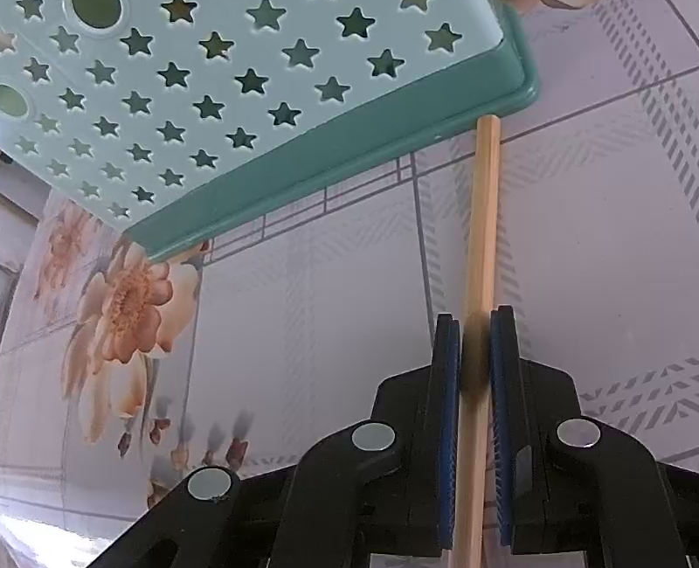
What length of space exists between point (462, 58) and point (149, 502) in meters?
0.18

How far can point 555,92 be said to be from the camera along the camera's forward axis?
0.14 meters

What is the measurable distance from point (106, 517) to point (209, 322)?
9.5 cm

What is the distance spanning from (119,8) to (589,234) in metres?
0.14

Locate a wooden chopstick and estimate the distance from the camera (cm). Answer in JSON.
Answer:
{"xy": [480, 238], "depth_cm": 13.3}

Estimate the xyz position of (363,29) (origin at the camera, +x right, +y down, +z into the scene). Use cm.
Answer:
(0.2, -6.5, 12.9)

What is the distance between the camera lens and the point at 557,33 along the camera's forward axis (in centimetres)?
15.0

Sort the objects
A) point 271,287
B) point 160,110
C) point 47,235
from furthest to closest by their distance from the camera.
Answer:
point 47,235 → point 271,287 → point 160,110

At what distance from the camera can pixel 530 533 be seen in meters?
0.07

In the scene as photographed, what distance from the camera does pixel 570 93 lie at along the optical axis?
138mm

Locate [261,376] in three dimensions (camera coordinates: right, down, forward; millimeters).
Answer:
(-28, 29, 165)

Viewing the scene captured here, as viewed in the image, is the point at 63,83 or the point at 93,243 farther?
the point at 93,243

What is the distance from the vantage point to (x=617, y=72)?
5.17 inches

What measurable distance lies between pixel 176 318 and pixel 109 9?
0.389 feet

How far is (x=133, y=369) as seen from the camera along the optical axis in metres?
0.21

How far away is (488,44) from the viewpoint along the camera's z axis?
0.428ft

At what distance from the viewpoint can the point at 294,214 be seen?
0.19 meters

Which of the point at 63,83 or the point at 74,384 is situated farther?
the point at 74,384
